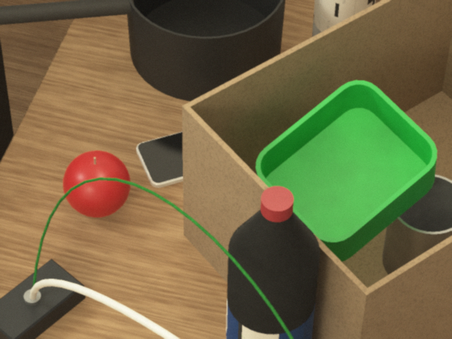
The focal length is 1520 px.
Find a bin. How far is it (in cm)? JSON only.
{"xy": [351, 166], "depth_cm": 167.0}
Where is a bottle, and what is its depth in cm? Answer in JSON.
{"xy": [274, 270], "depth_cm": 141.8}
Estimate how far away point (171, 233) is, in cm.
175.9
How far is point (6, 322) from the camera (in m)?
1.64
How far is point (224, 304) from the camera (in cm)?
169.4
